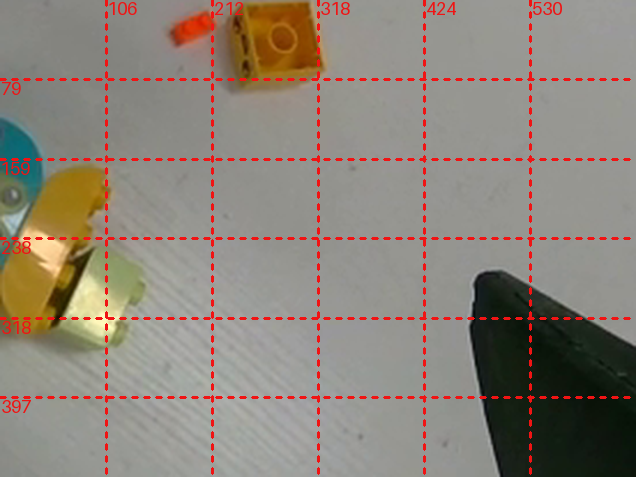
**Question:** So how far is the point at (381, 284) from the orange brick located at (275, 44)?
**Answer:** approximately 11.2cm

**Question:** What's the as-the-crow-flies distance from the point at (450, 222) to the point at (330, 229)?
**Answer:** approximately 6.1cm

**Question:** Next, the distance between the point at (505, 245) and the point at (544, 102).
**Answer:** approximately 7.8cm

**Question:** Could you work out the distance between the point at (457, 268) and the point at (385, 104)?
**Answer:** approximately 8.0cm

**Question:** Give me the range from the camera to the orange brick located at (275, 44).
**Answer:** approximately 38.0cm

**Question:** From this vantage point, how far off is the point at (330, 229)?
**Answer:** approximately 39.2cm

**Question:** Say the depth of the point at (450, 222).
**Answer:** approximately 42.0cm

